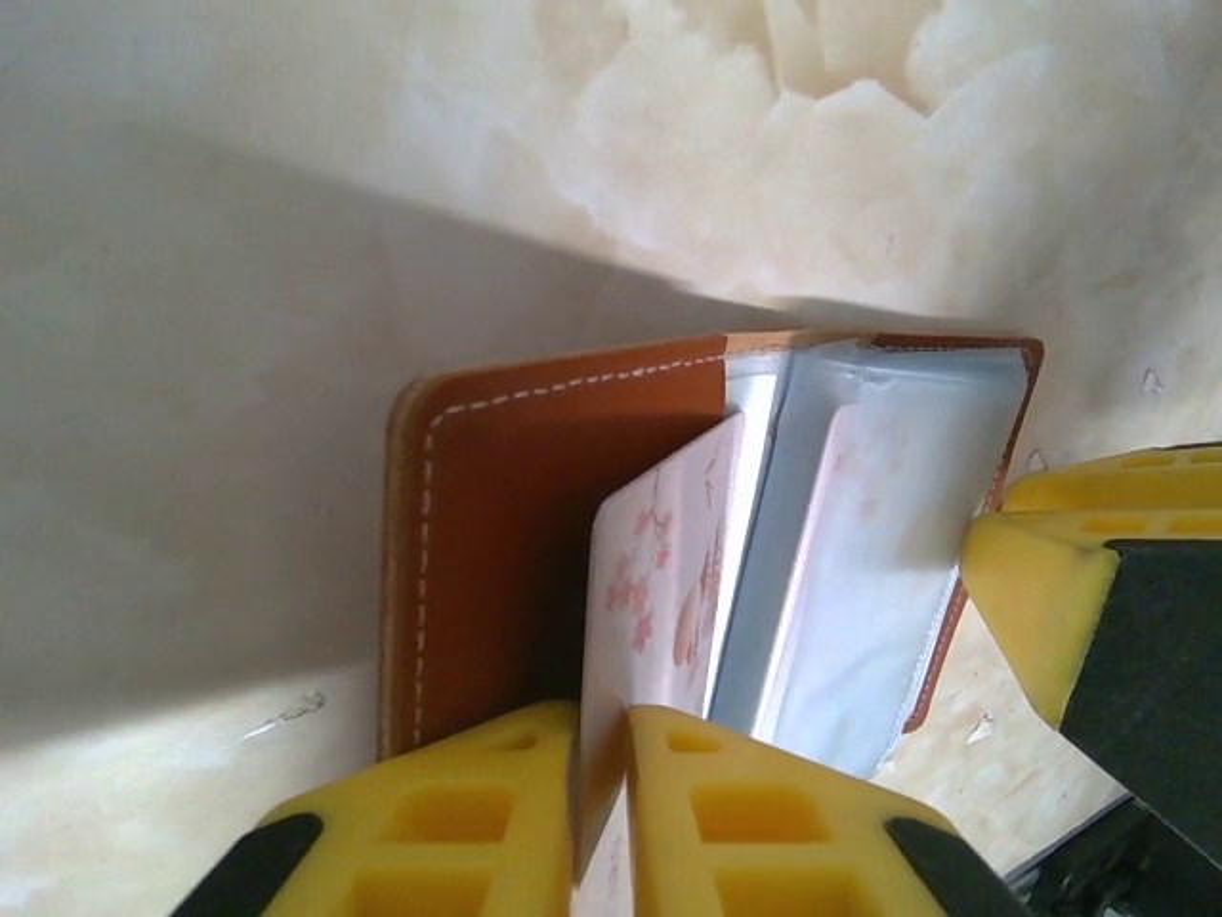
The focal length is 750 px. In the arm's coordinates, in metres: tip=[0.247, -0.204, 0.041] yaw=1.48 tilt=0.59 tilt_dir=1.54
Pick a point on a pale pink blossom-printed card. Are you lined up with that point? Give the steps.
Pale pink blossom-printed card: at (659, 574)
Where the gripper would land: (604, 739)
Error right in the image ≈ 0.011 m
Error up in the image ≈ 0.018 m
Image right, in the arm's axes = (cos(yaw), sin(yaw)) = (cos(1.48), sin(1.48)) = (0.091, 0.996)
Image up, in the arm's axes = (-sin(yaw), cos(yaw)) = (-0.996, 0.091)
Move = error right × image right + error up × image up = 0.011 × (0.091, 0.996) + 0.018 × (-0.996, 0.091) = (-0.017, 0.013) m
New position = tip + move = (0.247, -0.204) + (-0.017, 0.013) = (0.230, -0.191) m
Length of the move = √((-0.017)² + 0.013²) = 0.021 m
Lined up (within 0.02 m)? 0.021 ≥ 0.02, so no
